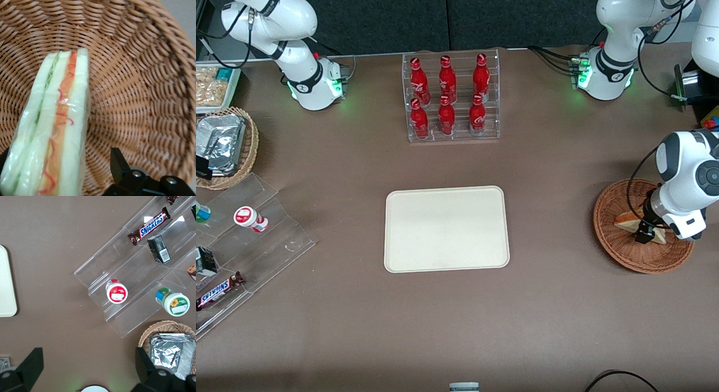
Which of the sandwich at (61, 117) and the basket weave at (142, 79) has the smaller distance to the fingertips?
sandwich
